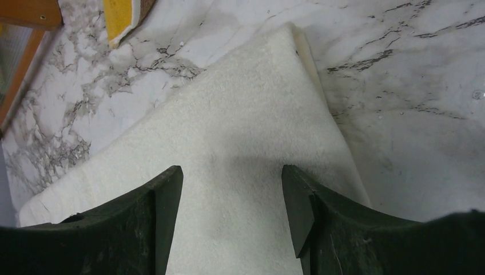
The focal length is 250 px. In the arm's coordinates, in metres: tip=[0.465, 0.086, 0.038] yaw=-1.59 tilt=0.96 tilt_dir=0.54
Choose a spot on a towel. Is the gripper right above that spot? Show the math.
Towel: at (245, 122)
Where the gripper would land: (252, 164)
Gap right in the picture: about -0.006 m
Gap up in the picture: about 0.027 m
Picture right, in the arm's axes = (cos(yaw), sin(yaw)) = (cos(-1.59), sin(-1.59)) = (-0.019, -1.000)
Picture up, in the arm's axes = (-sin(yaw), cos(yaw)) = (1.000, -0.019)
Move = gap right * picture right + gap up * picture up = -0.006 * (-0.019, -1.000) + 0.027 * (1.000, -0.019) = (0.027, 0.005) m
Goal = tip + move = (0.465, 0.086) + (0.027, 0.005) = (0.492, 0.091) m
Length of the move = sqrt(0.027^2 + 0.005^2) = 0.027 m
Lined up (within 0.02 m)? 0.027 >= 0.02, so no
